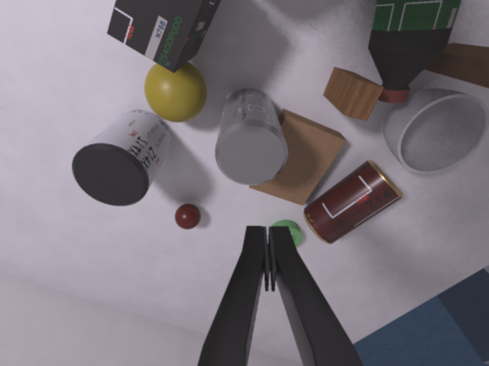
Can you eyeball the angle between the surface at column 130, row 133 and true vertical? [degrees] 0
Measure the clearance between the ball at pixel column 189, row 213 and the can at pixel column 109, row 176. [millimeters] 76
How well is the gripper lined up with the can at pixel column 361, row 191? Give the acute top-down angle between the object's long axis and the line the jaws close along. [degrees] 47
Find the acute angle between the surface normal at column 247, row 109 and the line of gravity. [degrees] 90
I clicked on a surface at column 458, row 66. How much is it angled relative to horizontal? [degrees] 90
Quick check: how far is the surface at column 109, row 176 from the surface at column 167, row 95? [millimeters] 98
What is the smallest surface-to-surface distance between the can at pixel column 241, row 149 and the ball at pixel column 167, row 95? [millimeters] 22
